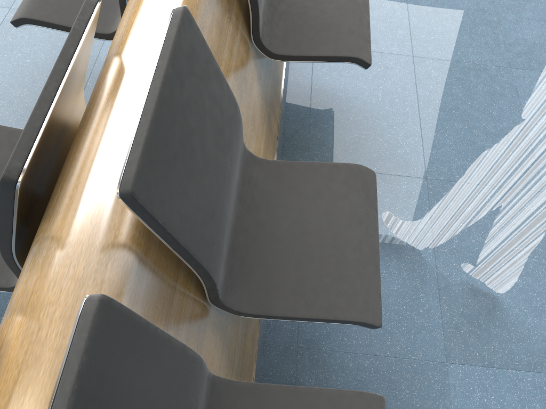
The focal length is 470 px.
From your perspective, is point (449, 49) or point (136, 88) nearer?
point (136, 88)

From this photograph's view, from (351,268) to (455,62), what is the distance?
155 cm

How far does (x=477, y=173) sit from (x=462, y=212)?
18 centimetres

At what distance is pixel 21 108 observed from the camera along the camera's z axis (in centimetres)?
196

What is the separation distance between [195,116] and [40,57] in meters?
1.51

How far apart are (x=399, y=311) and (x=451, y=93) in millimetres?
1138

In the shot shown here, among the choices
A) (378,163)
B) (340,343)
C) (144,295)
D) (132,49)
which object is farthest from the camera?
(378,163)

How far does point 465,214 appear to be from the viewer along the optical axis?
149 cm

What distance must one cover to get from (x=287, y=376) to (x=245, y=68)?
101cm

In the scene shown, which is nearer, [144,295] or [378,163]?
[144,295]

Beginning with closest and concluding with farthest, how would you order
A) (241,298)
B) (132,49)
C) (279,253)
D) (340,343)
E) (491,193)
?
(132,49)
(241,298)
(279,253)
(491,193)
(340,343)

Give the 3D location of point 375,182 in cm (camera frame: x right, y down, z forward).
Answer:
(31, -7, 143)

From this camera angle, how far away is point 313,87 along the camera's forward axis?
2162 mm

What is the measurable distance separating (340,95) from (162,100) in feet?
4.62

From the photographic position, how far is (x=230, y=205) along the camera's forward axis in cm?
117

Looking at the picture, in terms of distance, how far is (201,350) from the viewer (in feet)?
3.58

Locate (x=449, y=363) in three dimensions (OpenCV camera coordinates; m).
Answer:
(0.58, 0.52, 1.55)

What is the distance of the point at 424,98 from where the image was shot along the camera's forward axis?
2179 millimetres

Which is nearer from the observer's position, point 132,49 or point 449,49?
point 132,49

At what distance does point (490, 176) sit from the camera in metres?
1.33

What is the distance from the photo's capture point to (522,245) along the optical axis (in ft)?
4.75

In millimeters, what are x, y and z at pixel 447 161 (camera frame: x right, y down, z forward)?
(734, -183, 1994)

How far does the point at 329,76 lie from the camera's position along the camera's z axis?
2208 mm
